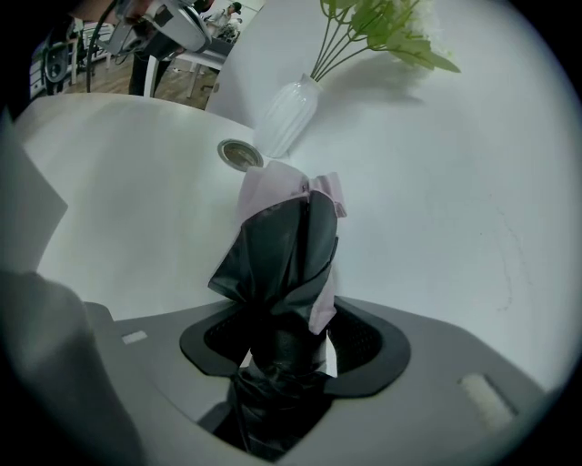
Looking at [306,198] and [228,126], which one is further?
[228,126]

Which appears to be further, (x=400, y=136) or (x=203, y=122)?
(x=203, y=122)

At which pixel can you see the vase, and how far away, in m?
(286, 117), 0.154 m

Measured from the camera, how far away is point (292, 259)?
0.094 meters

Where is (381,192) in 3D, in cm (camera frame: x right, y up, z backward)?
(8.1, 3.5, -11.0)

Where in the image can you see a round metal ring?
(237, 152)

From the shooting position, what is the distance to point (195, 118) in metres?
0.144

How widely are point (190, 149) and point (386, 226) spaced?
22.0 centimetres

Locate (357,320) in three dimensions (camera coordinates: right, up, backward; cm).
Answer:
(3.9, -5.4, -6.9)

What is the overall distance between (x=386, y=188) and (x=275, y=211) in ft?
0.327

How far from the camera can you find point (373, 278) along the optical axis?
0.108 m

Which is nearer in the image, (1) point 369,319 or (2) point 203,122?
(1) point 369,319

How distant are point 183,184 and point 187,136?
0.082m

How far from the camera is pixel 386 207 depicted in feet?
0.348

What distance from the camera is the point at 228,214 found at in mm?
127

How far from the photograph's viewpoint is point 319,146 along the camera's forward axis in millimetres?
179

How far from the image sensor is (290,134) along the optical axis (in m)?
0.173

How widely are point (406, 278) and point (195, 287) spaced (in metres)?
0.163

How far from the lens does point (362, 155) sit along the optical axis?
0.127 meters
